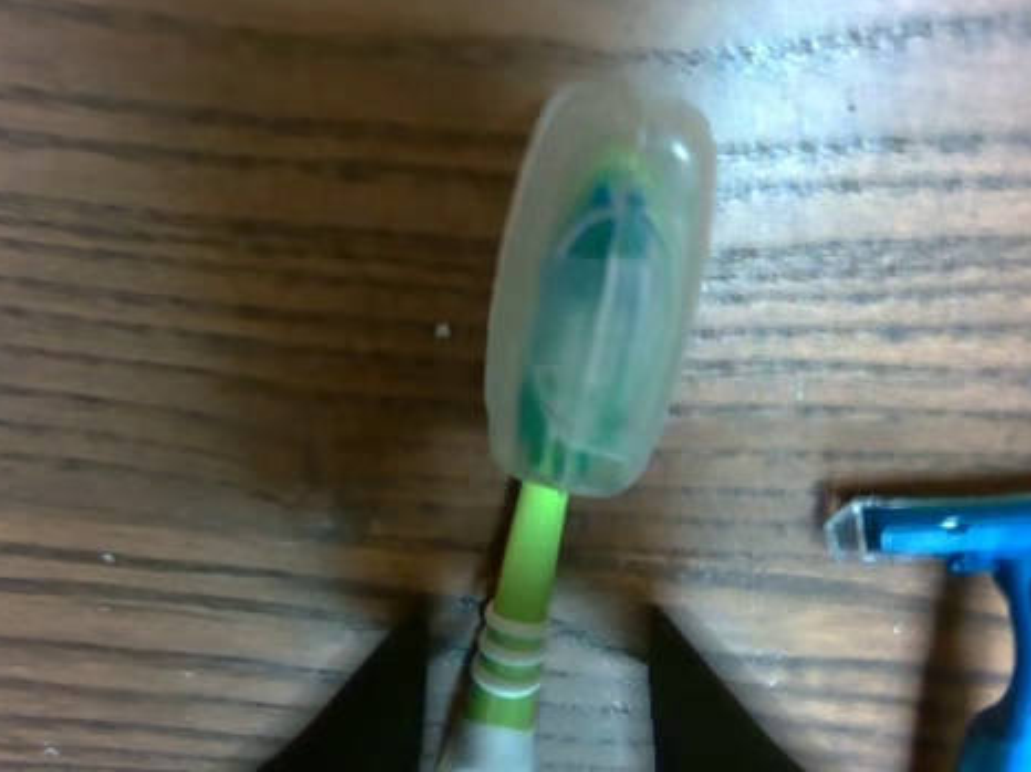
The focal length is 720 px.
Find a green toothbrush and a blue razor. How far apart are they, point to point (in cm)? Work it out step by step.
Green toothbrush: at (611, 211), depth: about 6.9 cm
Blue razor: at (1029, 538), depth: about 8.4 cm
Gap across the image: about 6.2 cm
Depth gap = 8.4 - 6.9 = 1.5 cm
Total distance = sqrt(gap across the image^2 + depth gap^2) = sqrt(6.2^2 + 1.5^2) = 6.4 cm
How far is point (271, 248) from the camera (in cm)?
8.2
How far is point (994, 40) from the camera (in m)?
0.075
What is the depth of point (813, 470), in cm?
9.0
